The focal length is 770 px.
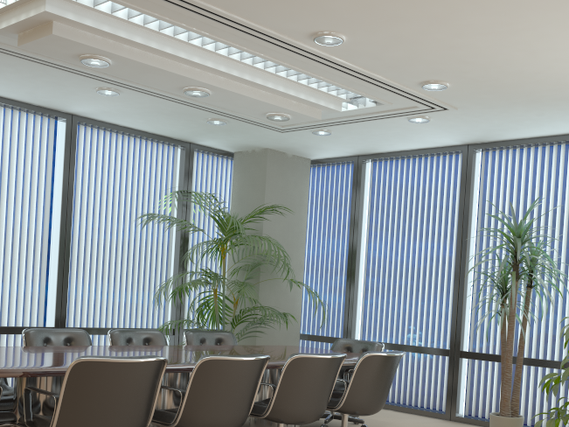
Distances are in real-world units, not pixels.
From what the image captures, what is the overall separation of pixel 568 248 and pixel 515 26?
3483 millimetres

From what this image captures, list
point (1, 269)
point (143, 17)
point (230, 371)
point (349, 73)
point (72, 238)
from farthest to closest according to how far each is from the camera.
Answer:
point (72, 238)
point (1, 269)
point (349, 73)
point (143, 17)
point (230, 371)

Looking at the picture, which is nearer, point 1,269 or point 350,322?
point 1,269

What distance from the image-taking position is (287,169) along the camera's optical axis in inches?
385

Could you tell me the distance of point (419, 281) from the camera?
8975 mm

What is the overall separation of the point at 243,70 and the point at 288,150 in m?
3.47

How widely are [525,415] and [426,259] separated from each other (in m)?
2.09

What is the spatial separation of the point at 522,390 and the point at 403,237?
7.54 feet

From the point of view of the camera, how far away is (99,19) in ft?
17.3

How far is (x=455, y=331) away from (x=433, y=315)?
1.49 ft

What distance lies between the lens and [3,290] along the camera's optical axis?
25.5ft

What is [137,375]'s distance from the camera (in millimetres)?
4422

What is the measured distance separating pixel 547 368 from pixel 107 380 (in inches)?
200

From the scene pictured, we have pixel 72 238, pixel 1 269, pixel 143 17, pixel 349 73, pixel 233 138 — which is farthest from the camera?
pixel 233 138

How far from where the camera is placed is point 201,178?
9.81 m

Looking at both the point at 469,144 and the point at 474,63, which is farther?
the point at 469,144

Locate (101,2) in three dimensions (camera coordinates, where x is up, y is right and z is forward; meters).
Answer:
(1.33, -1.16, 5.10)

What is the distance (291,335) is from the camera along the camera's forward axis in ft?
32.0

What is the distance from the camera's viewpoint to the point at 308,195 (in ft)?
33.0

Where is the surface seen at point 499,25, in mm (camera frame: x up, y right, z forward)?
(1166, 1352, 5037)

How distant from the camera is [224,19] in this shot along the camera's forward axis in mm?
5194

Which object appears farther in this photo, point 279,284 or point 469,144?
point 279,284

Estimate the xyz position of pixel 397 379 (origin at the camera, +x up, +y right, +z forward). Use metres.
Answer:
(-1.95, 1.34, 8.96)
